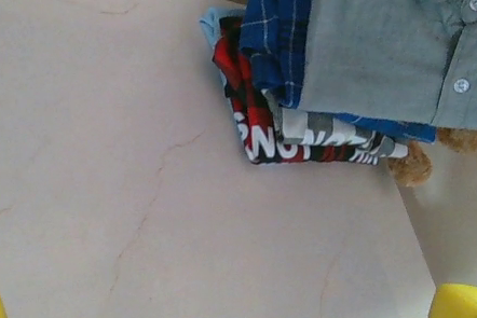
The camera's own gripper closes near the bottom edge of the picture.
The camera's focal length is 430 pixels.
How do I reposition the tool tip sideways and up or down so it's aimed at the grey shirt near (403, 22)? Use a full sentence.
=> Aiming the tool tip at the grey shirt near (403, 22) without moving forward requires 17.5 centimeters right and 1.0 centimeters up.
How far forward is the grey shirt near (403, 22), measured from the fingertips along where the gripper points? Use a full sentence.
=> The along-axis distance from the fingertips to the grey shirt near (403, 22) works out to 33.4 centimeters.
